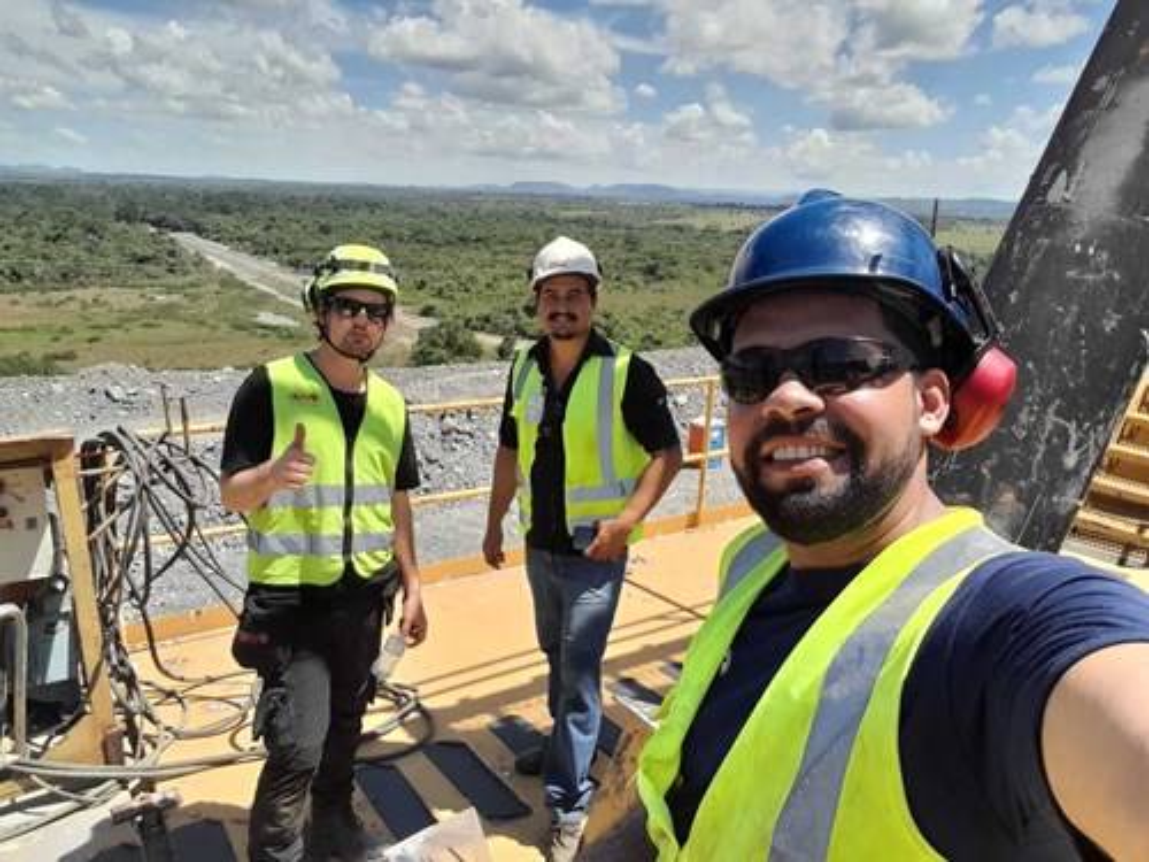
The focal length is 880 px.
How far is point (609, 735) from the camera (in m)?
4.230
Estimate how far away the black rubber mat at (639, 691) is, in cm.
470.7
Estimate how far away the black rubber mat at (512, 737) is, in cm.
425.0
